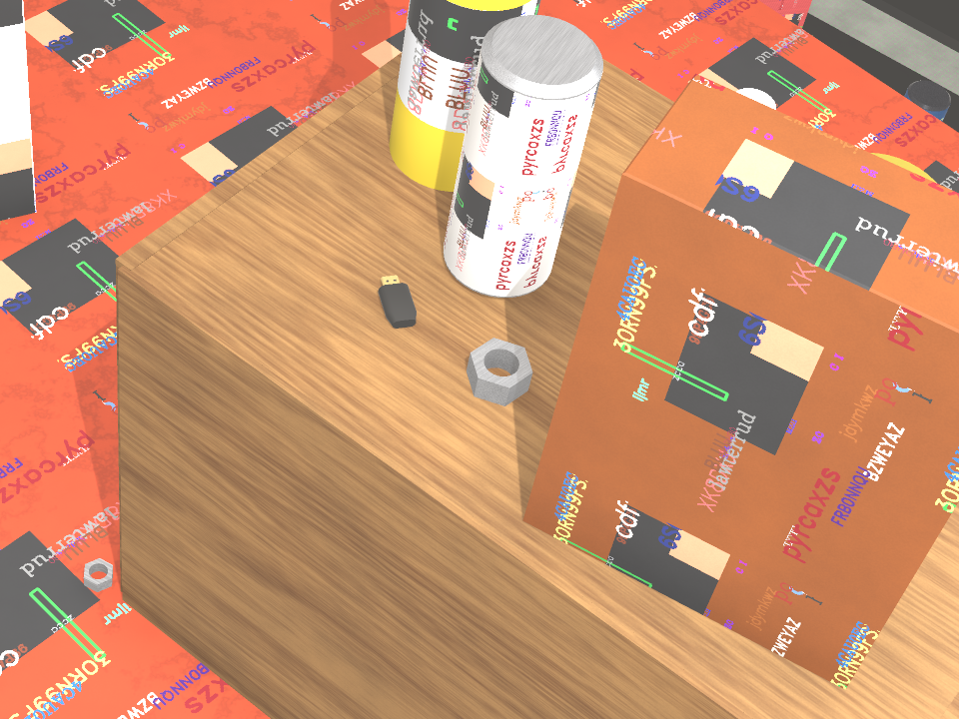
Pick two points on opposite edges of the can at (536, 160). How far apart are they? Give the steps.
Actual size ~ 5.2 cm
Edge pixels: (463, 141), (576, 171)
Size in pixels = sqrt((576 - 463)**2 + (171 - 141)**2) = 117 px
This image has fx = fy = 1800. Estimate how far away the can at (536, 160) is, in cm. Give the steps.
Depth = focal length * actual size / size in pixels = 1800 * 5.2 / 117 = 80.0 cm
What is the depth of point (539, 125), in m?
0.762
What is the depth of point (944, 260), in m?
0.607
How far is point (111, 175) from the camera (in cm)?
126.2
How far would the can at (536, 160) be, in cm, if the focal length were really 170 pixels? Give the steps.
Depth = focal length * actual size / size in pixels = 170 * 5.2 / 117 = 7.6 cm
